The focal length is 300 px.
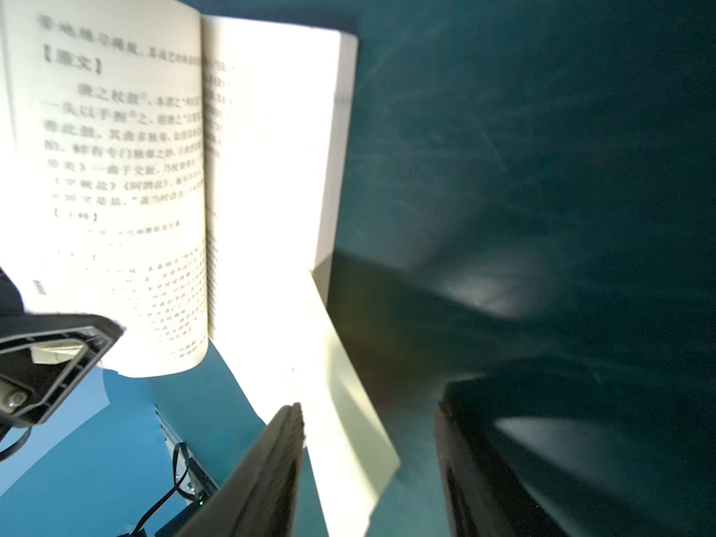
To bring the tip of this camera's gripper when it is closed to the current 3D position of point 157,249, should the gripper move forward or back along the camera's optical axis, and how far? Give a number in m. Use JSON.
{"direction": "forward", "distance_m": 0.028}

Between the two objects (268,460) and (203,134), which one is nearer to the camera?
(268,460)

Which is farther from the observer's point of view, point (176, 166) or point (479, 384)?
point (176, 166)

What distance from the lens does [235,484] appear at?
0.06 meters

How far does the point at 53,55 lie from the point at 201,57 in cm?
4.3

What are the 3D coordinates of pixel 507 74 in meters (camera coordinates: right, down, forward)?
(0.030, -0.036, 0.059)

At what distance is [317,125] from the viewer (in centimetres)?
8.6

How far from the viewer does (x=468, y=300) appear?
0.08 meters

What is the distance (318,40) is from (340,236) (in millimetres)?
53

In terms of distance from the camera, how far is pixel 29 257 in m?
0.12

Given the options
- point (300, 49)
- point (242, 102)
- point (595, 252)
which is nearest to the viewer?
point (595, 252)

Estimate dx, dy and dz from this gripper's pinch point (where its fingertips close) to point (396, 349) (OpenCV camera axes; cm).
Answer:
(1.2, -2.3, 0.6)

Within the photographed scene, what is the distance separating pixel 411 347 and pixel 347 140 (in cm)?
6.3

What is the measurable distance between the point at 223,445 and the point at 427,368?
28.4 centimetres

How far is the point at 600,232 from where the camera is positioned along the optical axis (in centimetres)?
5.7

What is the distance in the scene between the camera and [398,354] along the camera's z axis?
10.3cm

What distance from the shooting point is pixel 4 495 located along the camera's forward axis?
49.3cm

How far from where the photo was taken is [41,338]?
5.70 inches

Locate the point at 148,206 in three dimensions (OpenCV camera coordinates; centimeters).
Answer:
(-7.8, -2.2, 11.3)

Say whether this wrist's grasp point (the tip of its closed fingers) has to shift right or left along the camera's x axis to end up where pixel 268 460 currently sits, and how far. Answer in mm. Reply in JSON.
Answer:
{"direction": "left", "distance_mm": 22}

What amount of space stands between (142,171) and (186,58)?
0.130 feet

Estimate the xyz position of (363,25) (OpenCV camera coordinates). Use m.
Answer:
(0.001, -0.058, 0.076)

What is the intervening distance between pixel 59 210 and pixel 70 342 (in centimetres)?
7.9

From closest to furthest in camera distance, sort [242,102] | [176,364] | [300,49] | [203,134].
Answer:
[300,49], [242,102], [203,134], [176,364]

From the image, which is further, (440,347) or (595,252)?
(440,347)

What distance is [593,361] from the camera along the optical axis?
65mm

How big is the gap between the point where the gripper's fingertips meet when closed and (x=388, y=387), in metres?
0.02
